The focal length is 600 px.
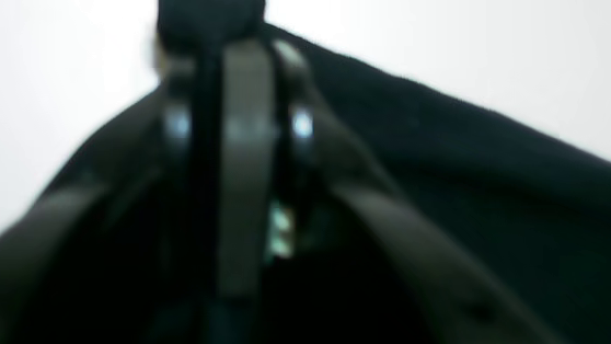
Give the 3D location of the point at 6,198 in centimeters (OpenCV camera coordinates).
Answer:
(-6.5, 0.6, 12.2)

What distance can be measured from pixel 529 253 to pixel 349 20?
71 millimetres

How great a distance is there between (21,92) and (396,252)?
0.092 meters

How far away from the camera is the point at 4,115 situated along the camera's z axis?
0.404ft

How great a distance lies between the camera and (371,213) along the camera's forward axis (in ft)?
0.275

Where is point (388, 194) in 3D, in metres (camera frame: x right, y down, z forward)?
(0.011, 0.003, 0.089)

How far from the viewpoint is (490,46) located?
151 mm

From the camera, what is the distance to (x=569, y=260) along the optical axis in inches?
6.15

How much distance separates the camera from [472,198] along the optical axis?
0.150m

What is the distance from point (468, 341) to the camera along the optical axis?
65mm

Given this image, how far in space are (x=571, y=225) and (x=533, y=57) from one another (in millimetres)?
41

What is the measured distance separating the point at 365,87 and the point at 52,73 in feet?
0.239

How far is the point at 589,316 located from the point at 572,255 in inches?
0.60

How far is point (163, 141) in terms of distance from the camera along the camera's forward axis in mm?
94

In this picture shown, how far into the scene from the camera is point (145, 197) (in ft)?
0.291

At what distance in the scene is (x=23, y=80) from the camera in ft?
0.409

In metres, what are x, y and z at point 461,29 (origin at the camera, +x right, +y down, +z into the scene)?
(0.037, -0.035, 0.150)
